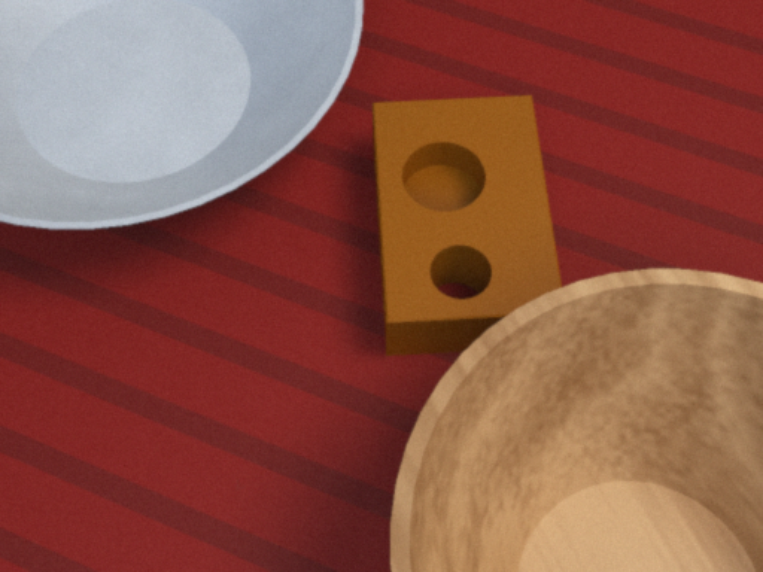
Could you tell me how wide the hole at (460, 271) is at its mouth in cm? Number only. 1.6
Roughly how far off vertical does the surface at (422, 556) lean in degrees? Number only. 19
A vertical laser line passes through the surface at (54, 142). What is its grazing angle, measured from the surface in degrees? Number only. 90
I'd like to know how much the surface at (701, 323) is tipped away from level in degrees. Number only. 69
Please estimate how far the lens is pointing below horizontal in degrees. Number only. 62
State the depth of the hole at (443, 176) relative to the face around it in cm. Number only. 1.1
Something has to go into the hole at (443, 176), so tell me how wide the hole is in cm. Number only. 2.3
